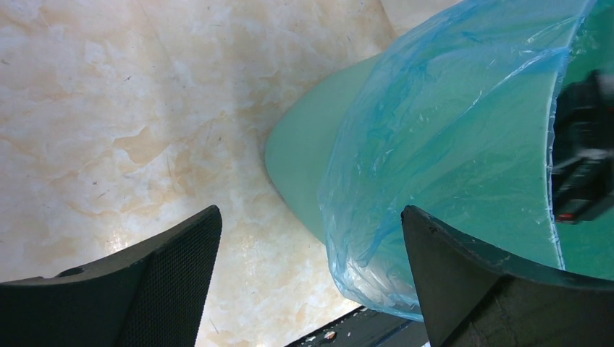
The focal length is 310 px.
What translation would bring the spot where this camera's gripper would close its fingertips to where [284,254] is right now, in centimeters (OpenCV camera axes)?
(-3.1, 7.3, 20.7)

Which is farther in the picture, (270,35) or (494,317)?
(270,35)

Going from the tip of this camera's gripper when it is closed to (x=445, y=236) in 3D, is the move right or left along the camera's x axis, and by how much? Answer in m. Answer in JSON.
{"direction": "right", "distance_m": 0.044}

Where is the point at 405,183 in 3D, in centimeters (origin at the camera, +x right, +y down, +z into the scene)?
(4.8, 0.5, 16.3)

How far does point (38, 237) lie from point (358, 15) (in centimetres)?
40.8

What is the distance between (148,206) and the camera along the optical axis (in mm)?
272

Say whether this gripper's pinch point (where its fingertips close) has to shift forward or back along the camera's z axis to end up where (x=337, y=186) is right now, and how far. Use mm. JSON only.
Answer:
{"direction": "forward", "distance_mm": 57}

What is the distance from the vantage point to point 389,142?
0.559 feet

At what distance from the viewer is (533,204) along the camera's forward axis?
0.400 feet

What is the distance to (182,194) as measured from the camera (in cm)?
28.8

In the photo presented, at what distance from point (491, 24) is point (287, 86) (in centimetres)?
23.5

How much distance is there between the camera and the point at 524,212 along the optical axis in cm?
12.6

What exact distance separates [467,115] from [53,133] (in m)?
0.278

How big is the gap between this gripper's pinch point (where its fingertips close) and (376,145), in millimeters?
58

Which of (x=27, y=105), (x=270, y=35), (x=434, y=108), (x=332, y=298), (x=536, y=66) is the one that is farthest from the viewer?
(x=332, y=298)

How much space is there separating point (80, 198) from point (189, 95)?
123 millimetres

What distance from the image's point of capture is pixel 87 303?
61mm

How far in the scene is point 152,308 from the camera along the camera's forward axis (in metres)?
0.086

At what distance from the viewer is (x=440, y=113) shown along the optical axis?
0.147m

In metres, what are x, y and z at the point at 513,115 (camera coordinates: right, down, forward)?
(0.080, -0.023, 0.124)

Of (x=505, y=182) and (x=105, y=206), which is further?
(x=105, y=206)

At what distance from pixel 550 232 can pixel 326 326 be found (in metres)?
0.334

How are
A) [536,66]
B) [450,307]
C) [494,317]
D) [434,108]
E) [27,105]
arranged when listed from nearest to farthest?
[494,317] < [450,307] < [536,66] < [434,108] < [27,105]

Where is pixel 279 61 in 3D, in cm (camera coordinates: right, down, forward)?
(-3.6, -12.3, 34.2)

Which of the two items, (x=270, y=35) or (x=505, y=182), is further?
(x=270, y=35)

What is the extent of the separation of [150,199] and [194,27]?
0.163 m

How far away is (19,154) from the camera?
0.723 feet
